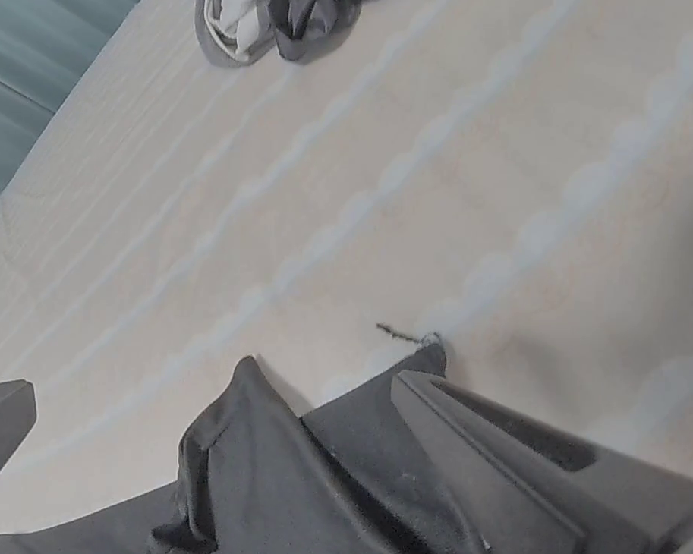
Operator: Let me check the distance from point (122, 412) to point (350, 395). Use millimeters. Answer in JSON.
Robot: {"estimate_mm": 200}
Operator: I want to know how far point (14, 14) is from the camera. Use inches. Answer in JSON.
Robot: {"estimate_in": 32.1}
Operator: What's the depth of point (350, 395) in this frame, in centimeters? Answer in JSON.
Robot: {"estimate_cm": 18.8}
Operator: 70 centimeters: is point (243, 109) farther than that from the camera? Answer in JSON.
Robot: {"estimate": false}
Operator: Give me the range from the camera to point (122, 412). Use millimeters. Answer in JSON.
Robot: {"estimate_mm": 275}
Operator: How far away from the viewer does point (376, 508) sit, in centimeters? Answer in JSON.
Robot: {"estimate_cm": 16.5}
